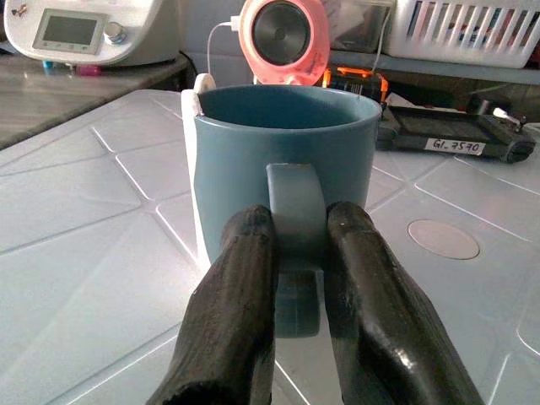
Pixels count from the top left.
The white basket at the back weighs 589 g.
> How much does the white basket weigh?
The white basket weighs 589 g.
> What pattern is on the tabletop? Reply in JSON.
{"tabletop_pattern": "straight grooved lines"}
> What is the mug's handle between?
two black gripper fingers
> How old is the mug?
I can't tell the mug's age from the photo.
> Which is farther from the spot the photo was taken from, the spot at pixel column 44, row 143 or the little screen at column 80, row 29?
The little screen at column 80, row 29
